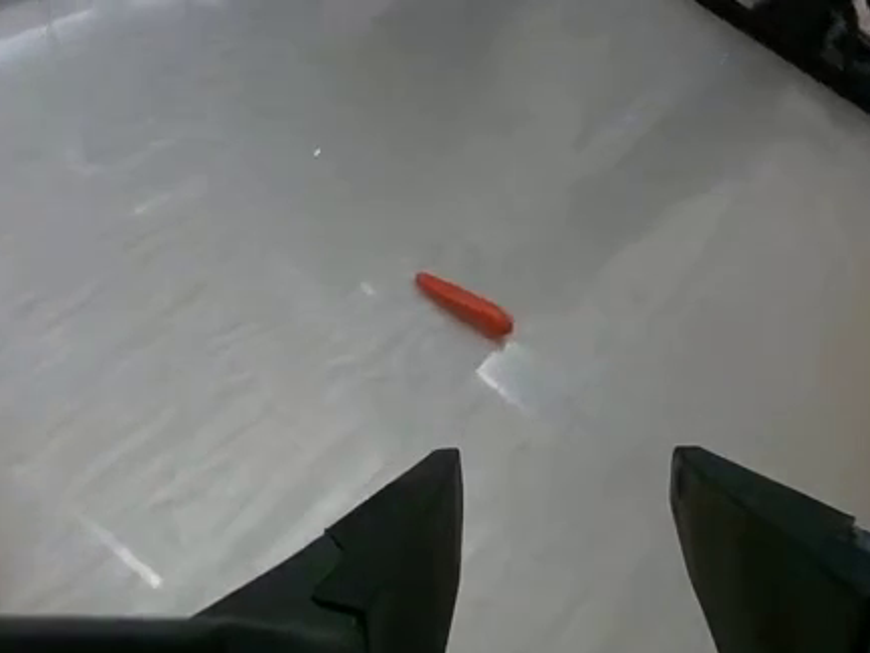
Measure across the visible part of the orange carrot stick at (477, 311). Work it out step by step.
Real span ≈ 5.5 cm
Opposite edges: (418, 276), (510, 331)
Span in the image = √((510 − 418)² + (331 − 276)²) = 107 px
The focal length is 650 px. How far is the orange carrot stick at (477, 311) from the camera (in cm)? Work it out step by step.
Distance = focal length × real span / span in the image = 650 × 5.5 / 107 = 33.4 cm
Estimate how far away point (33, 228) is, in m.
0.301
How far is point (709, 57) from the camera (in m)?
0.500
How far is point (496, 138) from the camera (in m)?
0.402
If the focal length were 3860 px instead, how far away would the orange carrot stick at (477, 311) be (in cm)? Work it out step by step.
Distance = focal length × real span / span in the image = 3860 × 5.5 / 107 = 198.4 cm
